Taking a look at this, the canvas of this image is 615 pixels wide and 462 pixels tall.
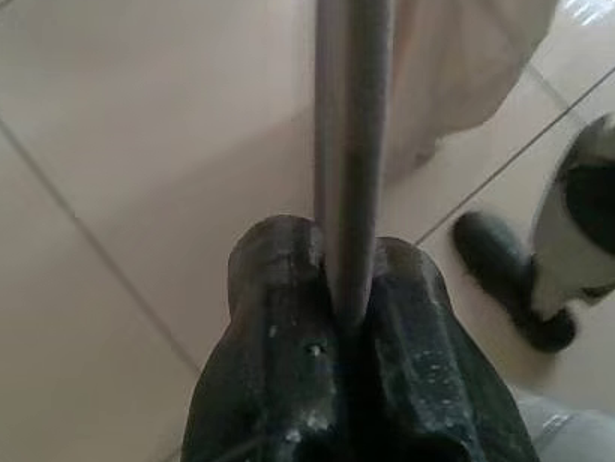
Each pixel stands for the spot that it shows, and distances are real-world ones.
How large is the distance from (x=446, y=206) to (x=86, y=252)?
45.0cm

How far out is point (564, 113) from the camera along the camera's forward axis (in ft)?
2.67

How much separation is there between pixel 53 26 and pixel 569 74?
68.9cm

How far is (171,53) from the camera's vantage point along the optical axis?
768 millimetres

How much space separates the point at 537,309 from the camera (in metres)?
0.70

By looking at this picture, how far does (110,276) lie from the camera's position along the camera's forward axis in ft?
2.35

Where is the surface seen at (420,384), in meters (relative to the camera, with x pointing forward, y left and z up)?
(0.063, -0.012, -0.016)

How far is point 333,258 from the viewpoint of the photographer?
0.07 m

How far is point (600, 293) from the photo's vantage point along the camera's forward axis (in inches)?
18.74

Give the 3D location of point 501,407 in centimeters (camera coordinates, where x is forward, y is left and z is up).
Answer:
(6.5, -2.0, -1.8)

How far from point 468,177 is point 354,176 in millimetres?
748

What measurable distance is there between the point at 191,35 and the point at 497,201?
451 mm

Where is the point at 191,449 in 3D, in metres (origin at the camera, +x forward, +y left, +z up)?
(0.066, 0.012, -0.023)

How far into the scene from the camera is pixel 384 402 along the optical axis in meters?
0.06

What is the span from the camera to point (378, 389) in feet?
0.21

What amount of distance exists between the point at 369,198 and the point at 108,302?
0.70 metres

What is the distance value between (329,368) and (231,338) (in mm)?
13

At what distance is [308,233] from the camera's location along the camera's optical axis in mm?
83
